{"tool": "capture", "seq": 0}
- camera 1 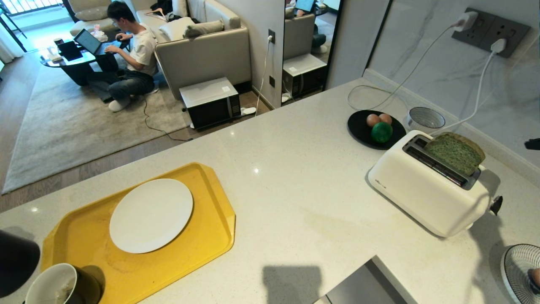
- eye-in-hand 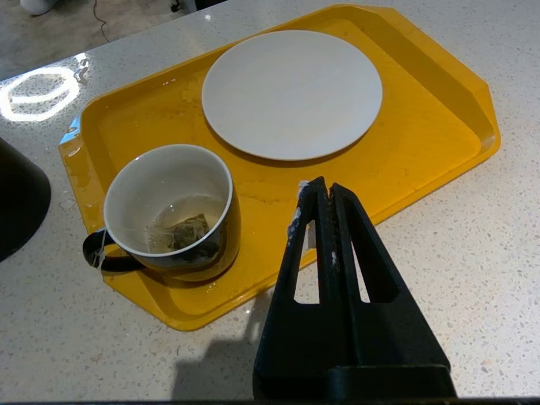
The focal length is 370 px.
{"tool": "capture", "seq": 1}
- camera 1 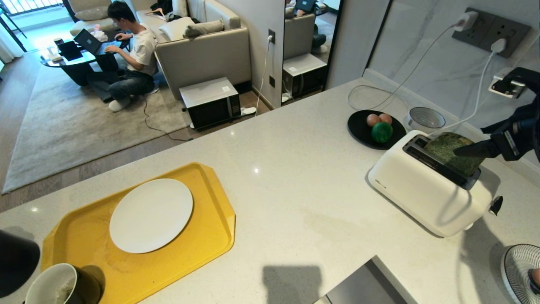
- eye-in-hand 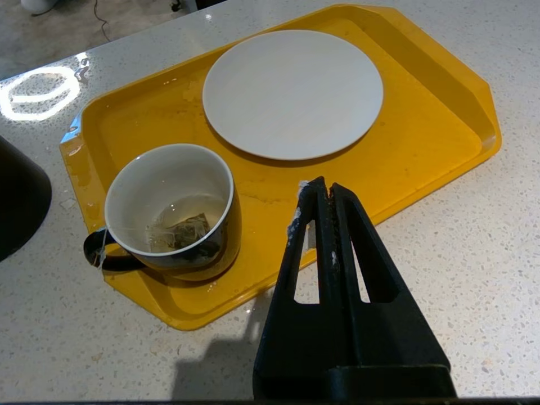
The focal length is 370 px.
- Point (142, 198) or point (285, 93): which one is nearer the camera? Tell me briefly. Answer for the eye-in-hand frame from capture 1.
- Point (142, 198), it seems.
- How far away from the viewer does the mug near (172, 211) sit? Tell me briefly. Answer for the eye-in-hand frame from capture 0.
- 32 cm, roughly.
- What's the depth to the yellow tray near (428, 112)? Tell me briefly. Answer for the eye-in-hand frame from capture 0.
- The yellow tray near (428, 112) sits about 41 cm away.
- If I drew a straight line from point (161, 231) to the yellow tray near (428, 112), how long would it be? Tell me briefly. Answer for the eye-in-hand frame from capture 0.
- Straight line: 32 cm.
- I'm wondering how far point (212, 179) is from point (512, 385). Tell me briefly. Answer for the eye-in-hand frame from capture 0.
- Roughly 28 cm.
